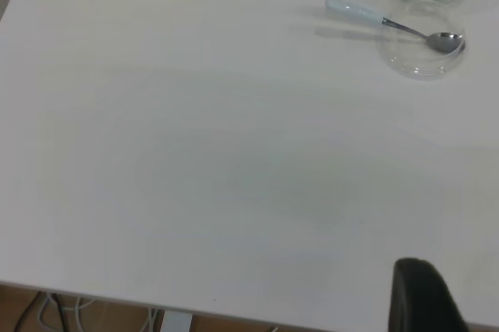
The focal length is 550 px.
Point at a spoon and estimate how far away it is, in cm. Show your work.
Location: (445, 42)
Edges: (327, 6), (458, 46)
Span in pixels = sqrt((458 - 327)^2 + (46 - 6)^2) = 137 px
Real span: about 14.2 cm
Depth = focal length * real span / span in pixels = 550 * 14.2 / 137 = 57.0 cm
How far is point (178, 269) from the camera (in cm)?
47.1
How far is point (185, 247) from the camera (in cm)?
47.9
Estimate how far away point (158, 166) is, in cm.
51.0
